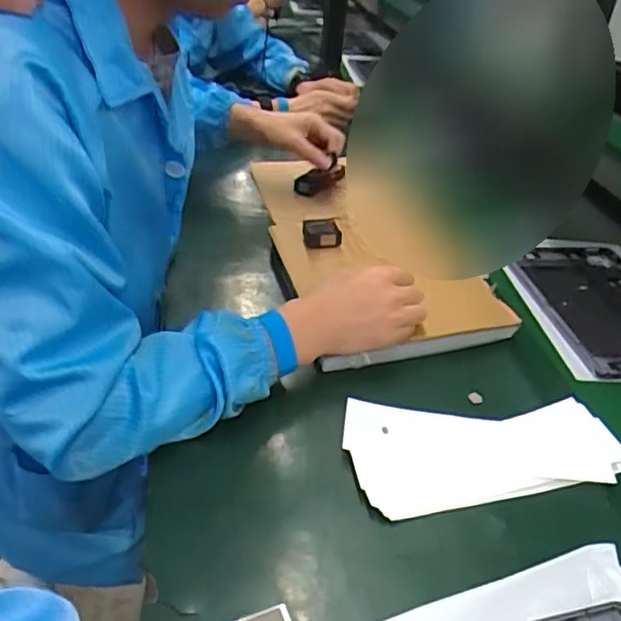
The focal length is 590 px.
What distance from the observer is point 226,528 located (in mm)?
437

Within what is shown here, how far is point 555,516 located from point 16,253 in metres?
0.430

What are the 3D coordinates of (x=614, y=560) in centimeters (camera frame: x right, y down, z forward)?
(21.4, 17.6, 41.4)

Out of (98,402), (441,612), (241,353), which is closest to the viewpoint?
(441,612)

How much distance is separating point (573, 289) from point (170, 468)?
0.531 metres

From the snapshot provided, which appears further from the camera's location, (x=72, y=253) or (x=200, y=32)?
(x=200, y=32)

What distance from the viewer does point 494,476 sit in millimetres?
472

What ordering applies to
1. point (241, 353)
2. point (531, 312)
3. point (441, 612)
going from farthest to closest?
point (531, 312) → point (241, 353) → point (441, 612)

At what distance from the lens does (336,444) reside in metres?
0.490

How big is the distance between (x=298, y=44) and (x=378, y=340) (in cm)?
33.1

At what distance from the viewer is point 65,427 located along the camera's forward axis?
425 mm

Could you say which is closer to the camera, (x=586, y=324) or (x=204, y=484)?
(x=204, y=484)

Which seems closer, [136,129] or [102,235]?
[102,235]

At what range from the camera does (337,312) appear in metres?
0.536

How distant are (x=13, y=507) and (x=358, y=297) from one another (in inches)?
19.67

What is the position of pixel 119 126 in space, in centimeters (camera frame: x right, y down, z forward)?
(-15.1, -14.6, 46.7)

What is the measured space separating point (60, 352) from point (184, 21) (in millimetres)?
422

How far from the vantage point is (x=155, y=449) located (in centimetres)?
47.3

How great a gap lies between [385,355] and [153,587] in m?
0.298

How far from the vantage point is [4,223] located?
383mm

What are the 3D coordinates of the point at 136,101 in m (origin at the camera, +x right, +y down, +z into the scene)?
(-0.144, -0.173, 0.487)

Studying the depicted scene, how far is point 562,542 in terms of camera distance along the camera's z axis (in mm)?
423

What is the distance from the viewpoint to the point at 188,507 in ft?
1.465
